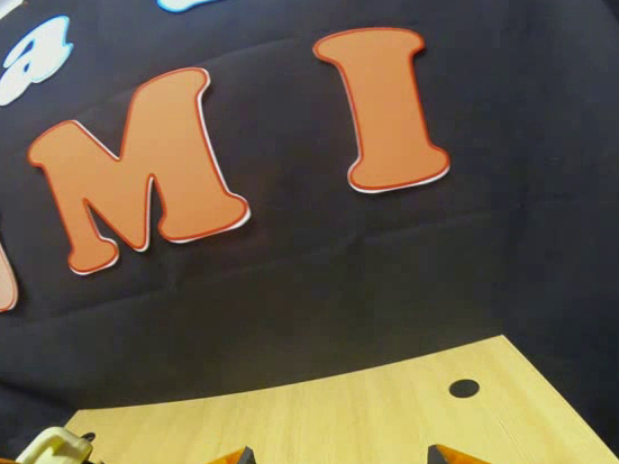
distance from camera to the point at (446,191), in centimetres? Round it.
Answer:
53 centimetres or so.
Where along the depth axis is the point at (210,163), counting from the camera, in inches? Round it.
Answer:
The depth is 20 inches.
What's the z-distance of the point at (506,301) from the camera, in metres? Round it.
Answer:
That's 0.59 metres.
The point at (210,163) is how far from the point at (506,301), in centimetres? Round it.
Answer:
Roughly 58 centimetres.
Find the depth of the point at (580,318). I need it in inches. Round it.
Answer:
That's 23 inches.
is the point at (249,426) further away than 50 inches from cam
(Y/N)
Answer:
N
